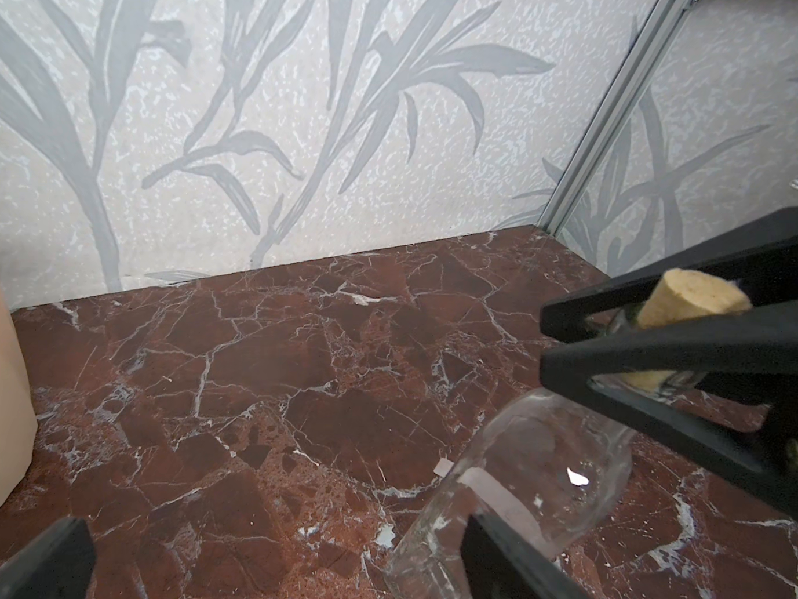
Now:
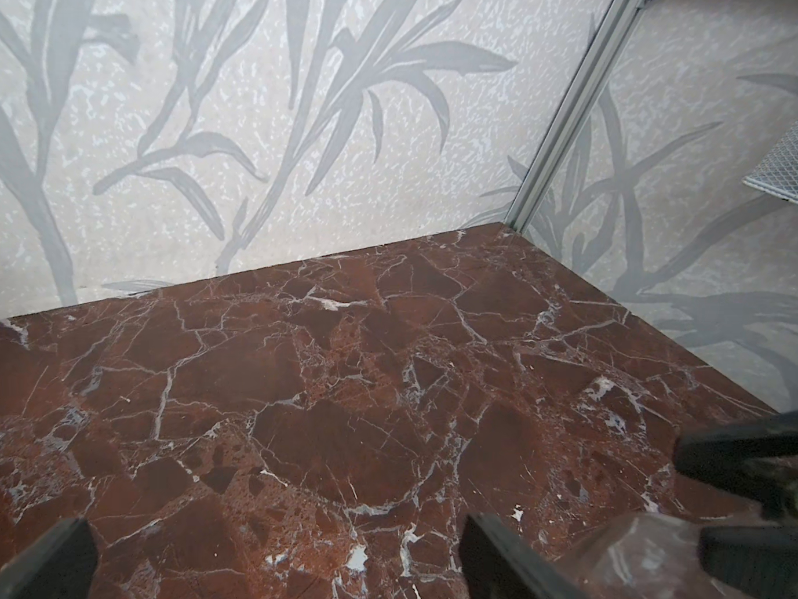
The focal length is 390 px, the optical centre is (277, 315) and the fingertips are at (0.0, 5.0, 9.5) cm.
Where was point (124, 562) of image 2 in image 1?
[168, 524]
